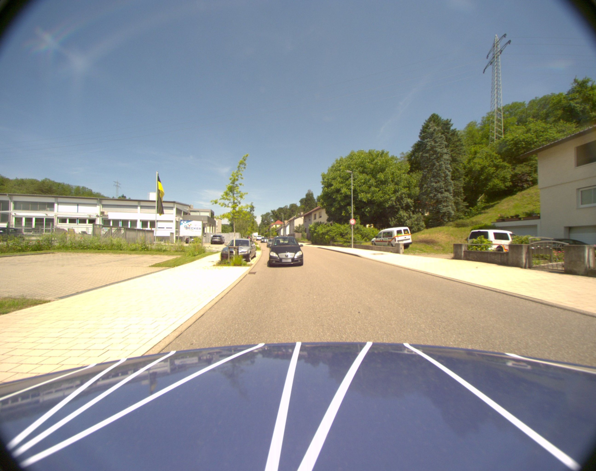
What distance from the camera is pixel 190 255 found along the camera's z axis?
47.6 ft

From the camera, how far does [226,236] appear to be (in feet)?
132

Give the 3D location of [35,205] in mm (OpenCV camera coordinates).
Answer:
(-37419, -4639, 29732)

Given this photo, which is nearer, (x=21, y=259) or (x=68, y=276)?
(x=68, y=276)

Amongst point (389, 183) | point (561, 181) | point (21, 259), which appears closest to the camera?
point (21, 259)

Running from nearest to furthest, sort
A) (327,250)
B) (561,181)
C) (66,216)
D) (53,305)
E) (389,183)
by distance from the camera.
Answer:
(53,305) → (561,181) → (327,250) → (389,183) → (66,216)

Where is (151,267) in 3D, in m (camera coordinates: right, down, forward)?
(-7.18, 1.45, 10.15)

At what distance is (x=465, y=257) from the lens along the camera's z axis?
33.4ft

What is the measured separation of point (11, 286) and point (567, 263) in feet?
55.8

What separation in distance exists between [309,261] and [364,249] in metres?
8.32

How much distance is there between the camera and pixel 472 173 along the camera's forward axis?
26.5 m

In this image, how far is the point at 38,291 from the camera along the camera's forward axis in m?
5.98

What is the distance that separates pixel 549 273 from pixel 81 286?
15.5 m

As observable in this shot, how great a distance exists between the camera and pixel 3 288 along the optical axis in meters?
5.97

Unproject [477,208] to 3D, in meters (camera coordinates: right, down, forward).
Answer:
(21.83, -3.59, 25.65)

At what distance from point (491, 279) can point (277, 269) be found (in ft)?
27.5

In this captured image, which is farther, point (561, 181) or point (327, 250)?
point (327, 250)

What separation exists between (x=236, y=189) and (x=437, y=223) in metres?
24.0

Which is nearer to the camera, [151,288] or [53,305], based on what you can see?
[53,305]

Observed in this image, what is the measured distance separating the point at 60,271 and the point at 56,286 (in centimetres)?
340

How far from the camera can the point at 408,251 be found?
1646 centimetres

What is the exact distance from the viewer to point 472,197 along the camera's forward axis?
87.5 ft

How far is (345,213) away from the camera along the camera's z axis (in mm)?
28898
